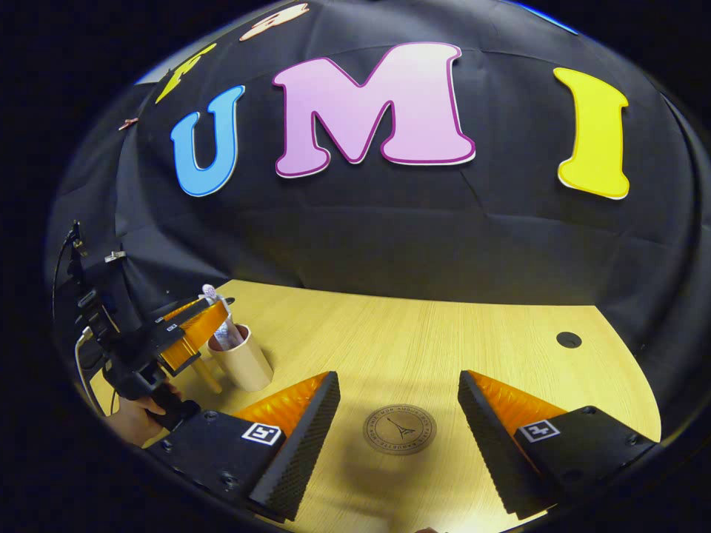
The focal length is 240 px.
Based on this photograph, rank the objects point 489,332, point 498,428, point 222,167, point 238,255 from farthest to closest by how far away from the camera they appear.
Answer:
point 238,255 > point 222,167 > point 489,332 > point 498,428

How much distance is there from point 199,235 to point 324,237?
0.473m

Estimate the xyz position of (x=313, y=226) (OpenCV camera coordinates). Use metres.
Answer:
(-0.090, -0.094, 0.493)

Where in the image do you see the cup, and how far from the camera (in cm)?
[241,358], 27.6 cm

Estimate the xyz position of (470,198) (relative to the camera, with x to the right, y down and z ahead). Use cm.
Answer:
(18.9, -13.2, 35.3)

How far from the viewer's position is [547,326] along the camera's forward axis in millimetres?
343

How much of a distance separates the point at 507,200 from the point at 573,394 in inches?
14.69

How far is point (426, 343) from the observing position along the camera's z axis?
37.8 cm

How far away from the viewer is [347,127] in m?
0.341

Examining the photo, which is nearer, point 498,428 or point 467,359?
point 498,428

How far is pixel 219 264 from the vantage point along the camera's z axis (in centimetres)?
71.8

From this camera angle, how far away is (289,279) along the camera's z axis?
640 mm

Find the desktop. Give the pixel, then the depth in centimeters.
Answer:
(438, 348), 35.9 centimeters

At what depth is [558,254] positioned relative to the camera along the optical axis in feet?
1.107

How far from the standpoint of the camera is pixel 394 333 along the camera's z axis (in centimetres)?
42.0

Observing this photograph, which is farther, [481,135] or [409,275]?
[409,275]

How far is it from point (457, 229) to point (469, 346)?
0.775 ft

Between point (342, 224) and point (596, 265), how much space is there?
0.550 metres

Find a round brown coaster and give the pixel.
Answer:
[401, 430]

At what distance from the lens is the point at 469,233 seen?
0.390 meters
